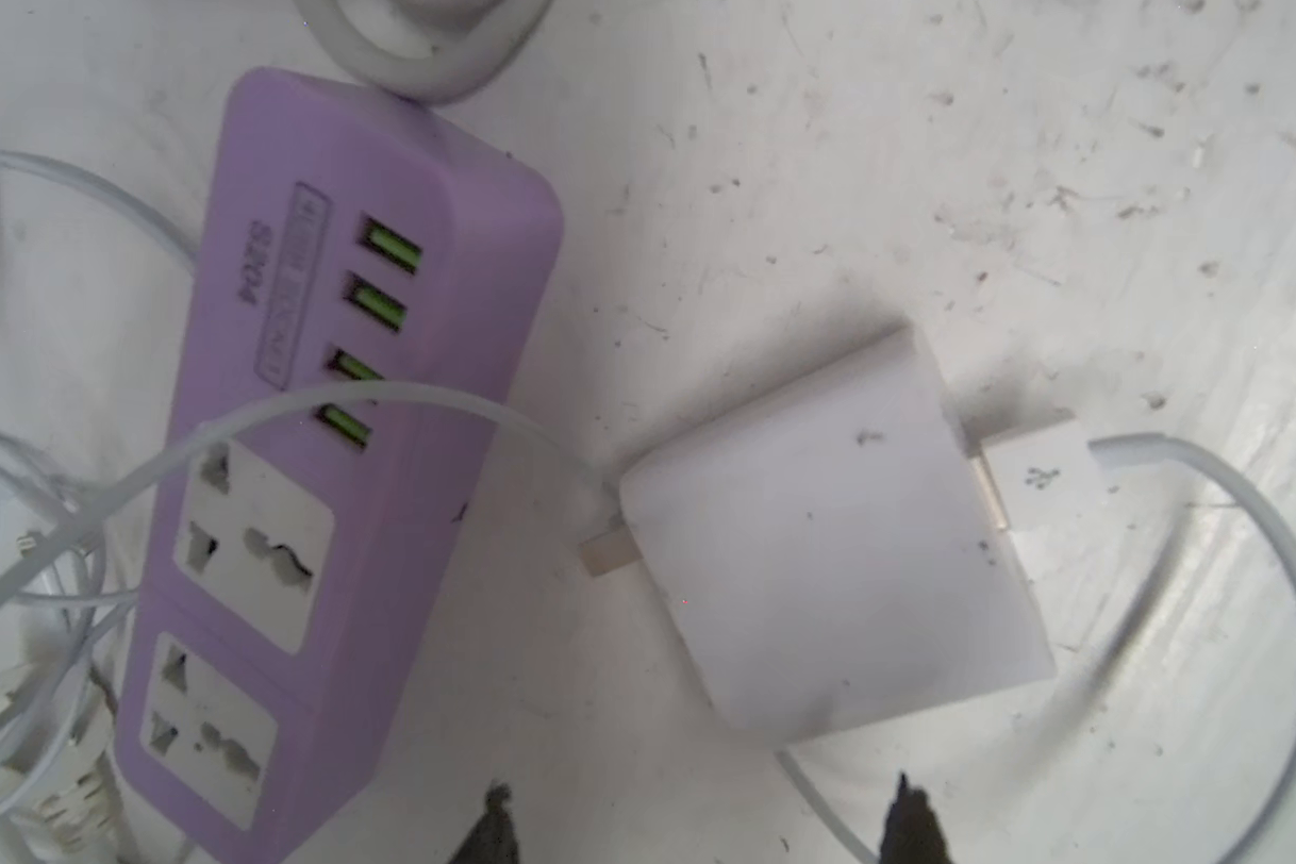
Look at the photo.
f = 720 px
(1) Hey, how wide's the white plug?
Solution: Side to side, the width of the white plug is about 4.9 centimetres.
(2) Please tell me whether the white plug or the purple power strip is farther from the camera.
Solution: Comparing how far the white plug and the purple power strip are from the camera, the farther is the purple power strip.
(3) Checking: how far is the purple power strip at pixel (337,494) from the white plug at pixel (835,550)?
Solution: The distance of the purple power strip from the white plug is about 8.9 centimetres.
